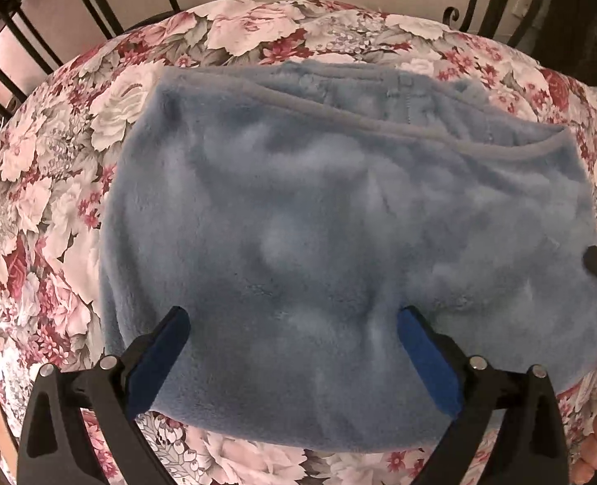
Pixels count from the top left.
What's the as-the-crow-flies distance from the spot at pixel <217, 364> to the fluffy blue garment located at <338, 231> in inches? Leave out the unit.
3
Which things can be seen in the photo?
A plush blue fabric item, a floral tablecloth, two gripper jaws, dark metal bars and part of a hand at the right edge.
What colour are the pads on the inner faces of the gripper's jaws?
Dark blue
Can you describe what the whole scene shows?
A soft, plush piece of fabric lies spread out on a table with a floral cloth. Two gripper jaws reach in from the bottom of the view, and dark metal bars, probably from chairs, show at the top.
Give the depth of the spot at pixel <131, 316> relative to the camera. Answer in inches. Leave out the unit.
4
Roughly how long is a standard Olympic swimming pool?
50 metres
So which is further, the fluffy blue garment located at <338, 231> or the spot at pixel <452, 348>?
fluffy blue garment located at <338, 231>
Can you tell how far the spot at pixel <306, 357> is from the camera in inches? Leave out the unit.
4
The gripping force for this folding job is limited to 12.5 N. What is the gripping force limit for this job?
12.5 N
